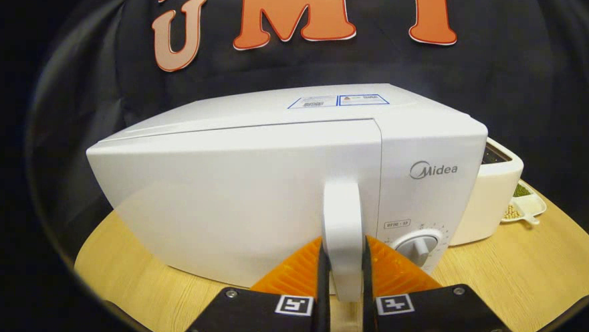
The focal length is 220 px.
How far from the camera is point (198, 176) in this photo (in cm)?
14.8

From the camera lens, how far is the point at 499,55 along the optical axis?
36.7 centimetres

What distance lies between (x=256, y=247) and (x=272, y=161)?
102 millimetres

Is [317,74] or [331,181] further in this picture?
[317,74]

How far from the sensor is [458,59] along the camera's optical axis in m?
0.431

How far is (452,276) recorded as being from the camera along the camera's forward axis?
7.93 inches

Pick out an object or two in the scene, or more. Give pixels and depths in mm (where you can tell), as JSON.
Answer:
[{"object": "white vertical handle", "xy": [343, 222], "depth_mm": 109}, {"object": "small white tray", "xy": [523, 205], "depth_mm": 236}, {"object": "round dial", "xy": [420, 247], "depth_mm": 137}, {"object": "white microwave", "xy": [230, 195], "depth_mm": 150}, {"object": "white appliance", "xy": [497, 188], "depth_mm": 183}, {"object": "round wooden table", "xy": [529, 275]}]

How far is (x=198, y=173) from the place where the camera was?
146 millimetres

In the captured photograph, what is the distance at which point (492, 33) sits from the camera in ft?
1.102

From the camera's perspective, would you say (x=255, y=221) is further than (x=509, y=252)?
No

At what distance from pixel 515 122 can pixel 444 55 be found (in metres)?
0.392

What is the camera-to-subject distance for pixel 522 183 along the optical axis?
0.286 m

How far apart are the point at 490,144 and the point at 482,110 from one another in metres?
0.433

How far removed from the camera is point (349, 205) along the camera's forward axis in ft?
0.373

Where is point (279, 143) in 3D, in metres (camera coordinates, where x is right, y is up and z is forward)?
(-0.009, 0.014, 0.123)

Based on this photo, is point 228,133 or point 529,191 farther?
point 529,191

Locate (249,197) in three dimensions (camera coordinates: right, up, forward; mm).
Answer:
(-32, -24, 147)

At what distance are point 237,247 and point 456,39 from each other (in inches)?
29.57
